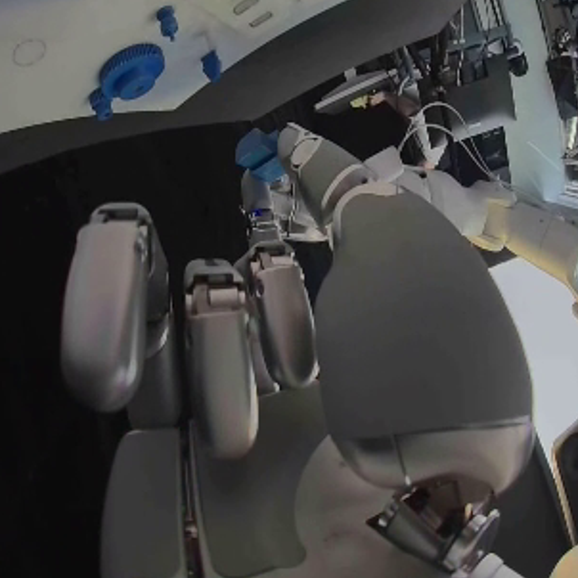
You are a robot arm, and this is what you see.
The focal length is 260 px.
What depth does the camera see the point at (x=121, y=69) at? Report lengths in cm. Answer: 15.4
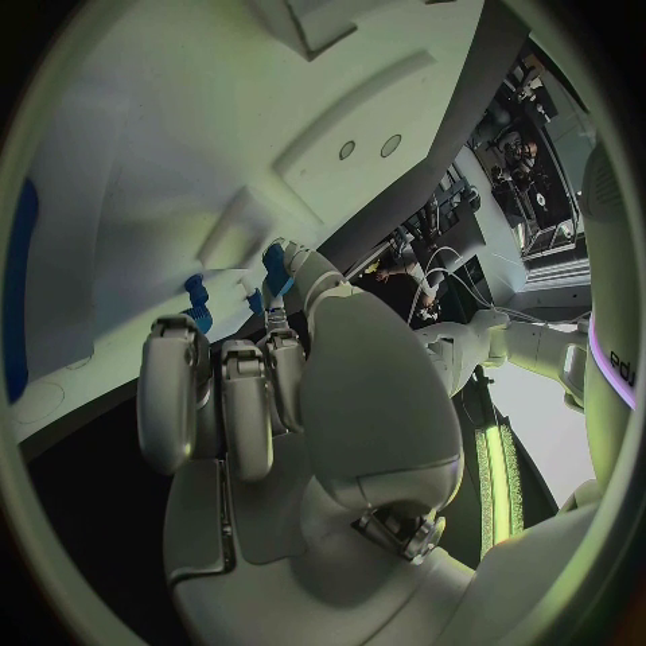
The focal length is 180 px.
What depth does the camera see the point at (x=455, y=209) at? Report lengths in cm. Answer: 101.5
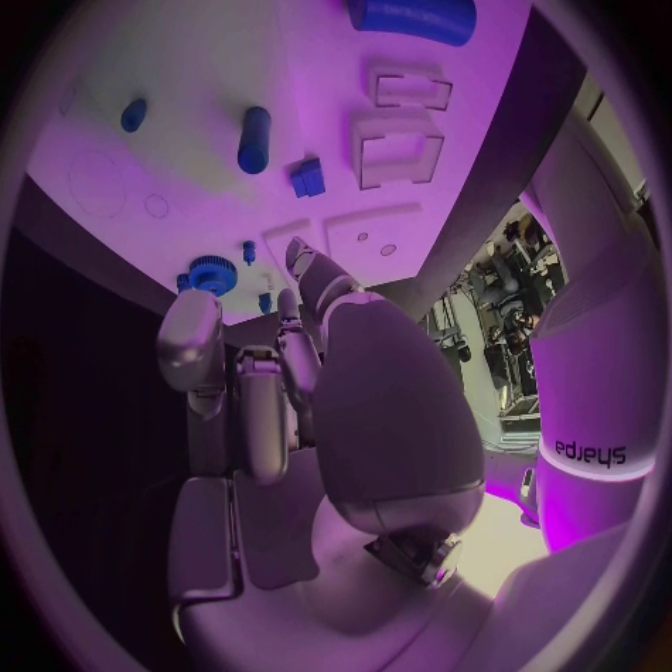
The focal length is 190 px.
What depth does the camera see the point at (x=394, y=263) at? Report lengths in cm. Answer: 27.6
